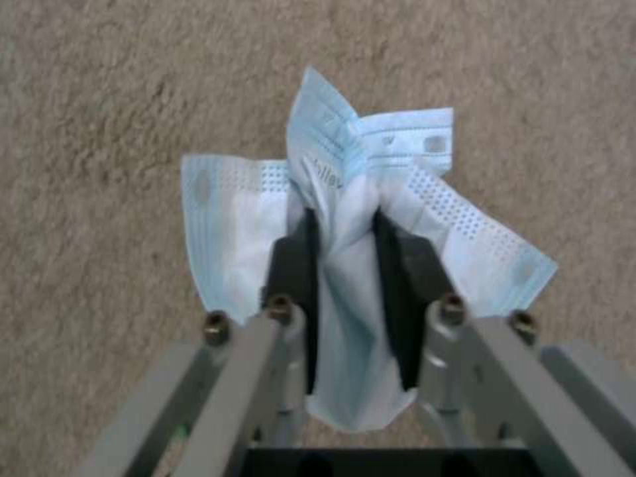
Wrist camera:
In camera coordinates, the surface at (365, 242) has a depth of 123 millimeters.
